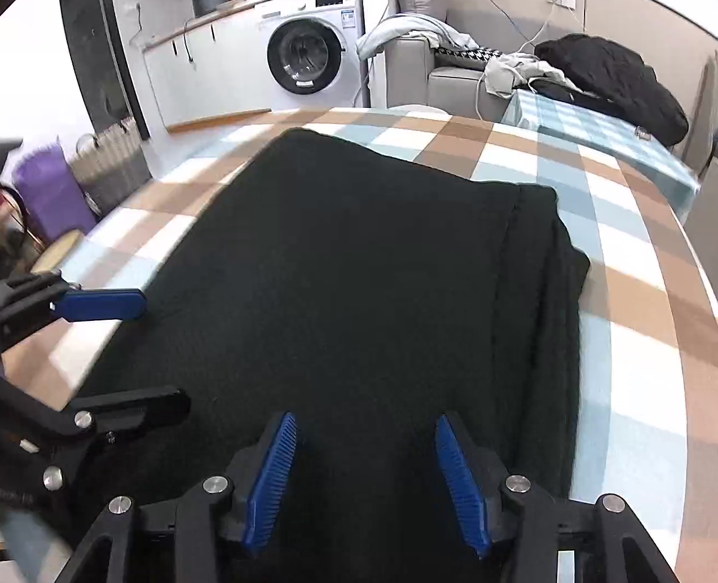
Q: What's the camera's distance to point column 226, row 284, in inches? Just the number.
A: 7.6
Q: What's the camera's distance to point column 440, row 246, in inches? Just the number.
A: 7.7
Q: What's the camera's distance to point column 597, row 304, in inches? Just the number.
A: 7.5
